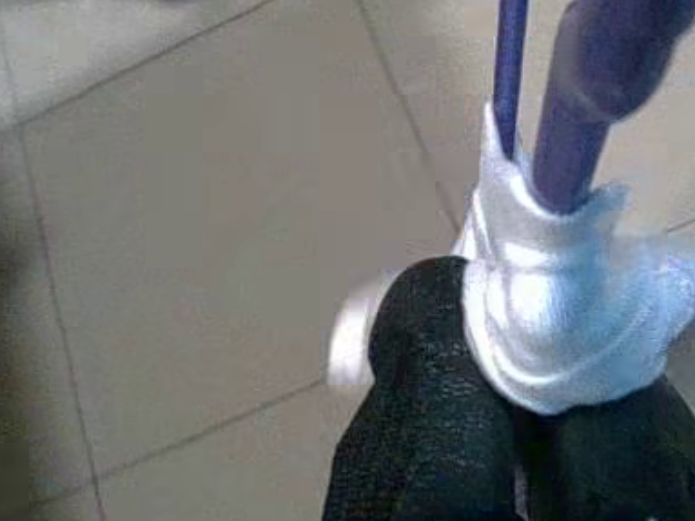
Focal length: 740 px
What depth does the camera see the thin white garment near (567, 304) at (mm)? 64mm
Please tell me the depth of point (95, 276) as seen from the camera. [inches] 40.8in
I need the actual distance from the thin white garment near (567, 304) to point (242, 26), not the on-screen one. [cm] 107.1cm
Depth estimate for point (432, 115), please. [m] 0.945m
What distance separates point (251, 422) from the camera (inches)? 36.6in
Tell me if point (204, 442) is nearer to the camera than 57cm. No
